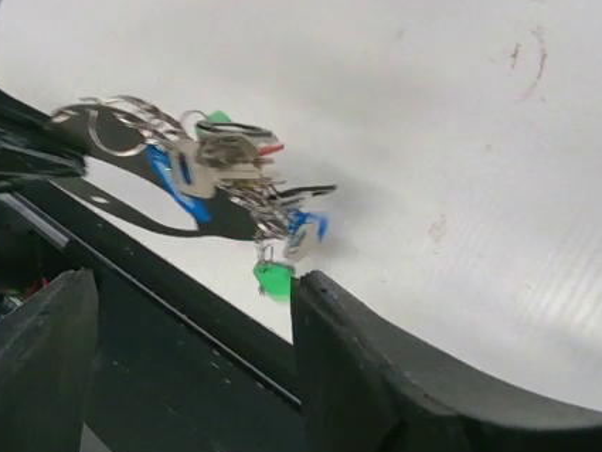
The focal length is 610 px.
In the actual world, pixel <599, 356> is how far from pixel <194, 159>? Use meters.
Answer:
~0.248 m.
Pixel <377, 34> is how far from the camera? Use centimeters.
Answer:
~44.4 cm.
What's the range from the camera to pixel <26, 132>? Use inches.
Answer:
~9.2 in.
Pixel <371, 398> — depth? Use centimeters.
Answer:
~8.6 cm.
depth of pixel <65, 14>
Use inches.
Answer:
~24.7 in.
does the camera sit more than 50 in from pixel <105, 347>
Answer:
No.
